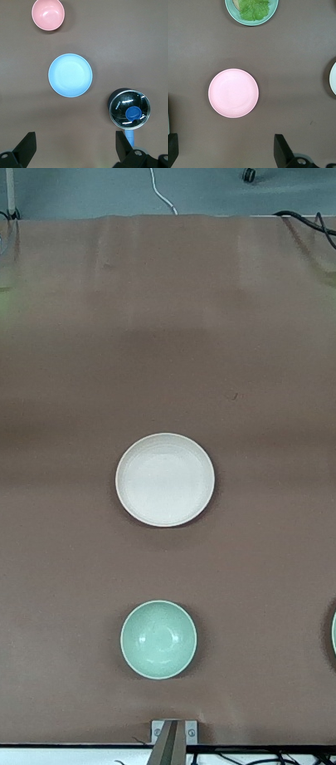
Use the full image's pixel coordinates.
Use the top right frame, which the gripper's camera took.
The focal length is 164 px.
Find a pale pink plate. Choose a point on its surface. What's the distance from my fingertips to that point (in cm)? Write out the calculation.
Where the fingertips would meet: at (226, 143), depth ≈ 16.4 cm
Pale pink plate: at (233, 93), depth ≈ 66.5 cm
Ahead = object depth - fingertip depth = 66.5 - 16.4 = 50.1 cm
Right of the fingertips ≈ -0.3 cm
Down from the fingertips ≈ -1.6 cm
Total distance = √(ahead² + right² + down²) = √(50.1² + (-0.3)² + (-1.6)²) = 50.1 cm
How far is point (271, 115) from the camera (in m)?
0.686
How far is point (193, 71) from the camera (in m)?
0.656
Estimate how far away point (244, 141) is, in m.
0.701
